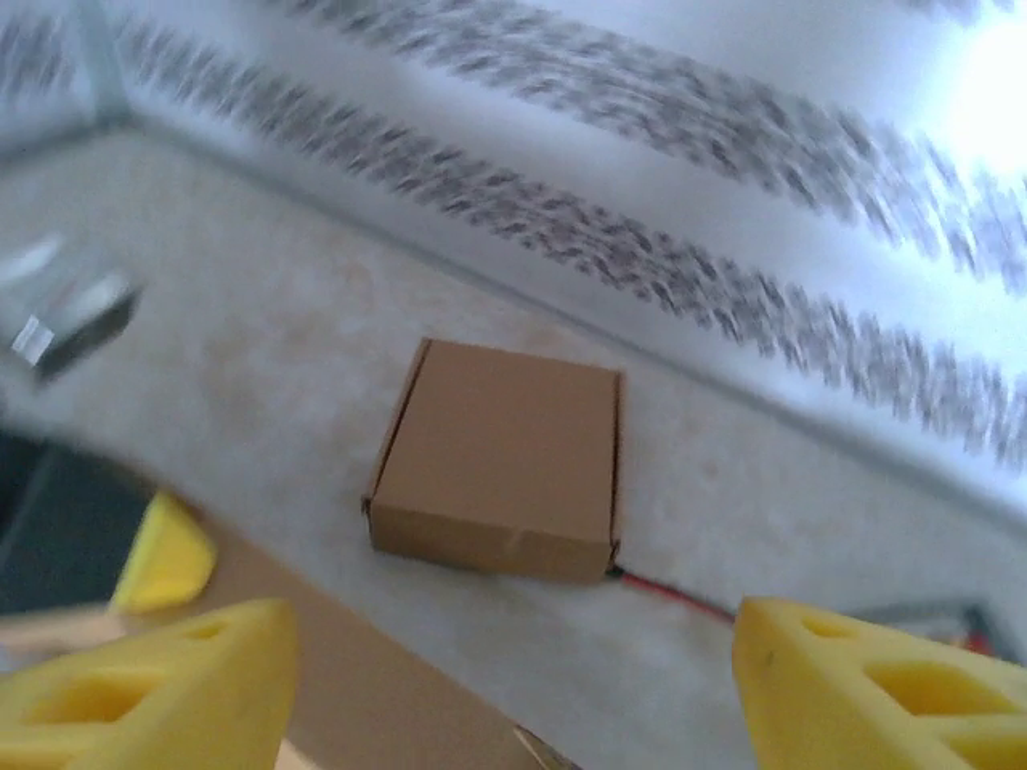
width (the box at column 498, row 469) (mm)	153
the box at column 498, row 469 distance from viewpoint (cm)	40.2
